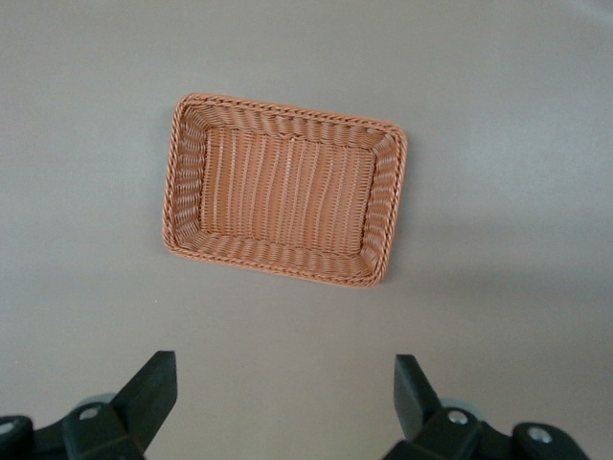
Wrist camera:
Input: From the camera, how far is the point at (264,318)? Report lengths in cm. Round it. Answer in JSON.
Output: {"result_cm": 64}
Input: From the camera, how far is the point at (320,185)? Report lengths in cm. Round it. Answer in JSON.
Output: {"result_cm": 60}
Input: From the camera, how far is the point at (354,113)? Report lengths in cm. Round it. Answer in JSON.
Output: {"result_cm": 59}
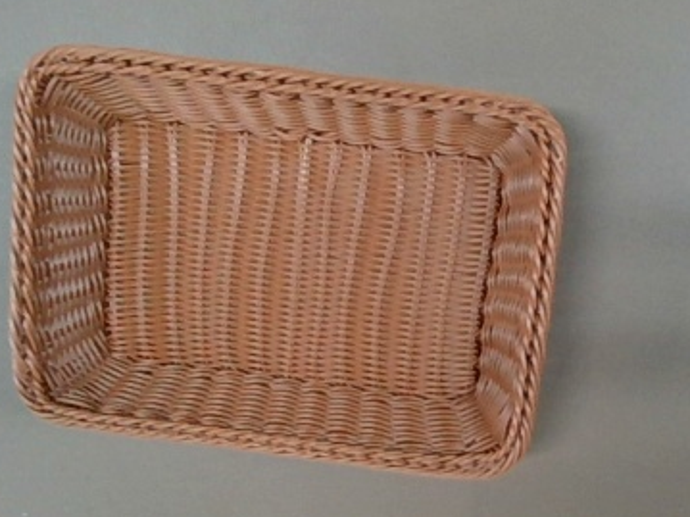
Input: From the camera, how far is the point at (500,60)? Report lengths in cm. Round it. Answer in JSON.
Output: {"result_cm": 51}
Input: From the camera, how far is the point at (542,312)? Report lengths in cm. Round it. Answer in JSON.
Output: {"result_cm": 46}
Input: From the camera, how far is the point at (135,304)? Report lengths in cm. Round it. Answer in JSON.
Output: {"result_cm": 56}
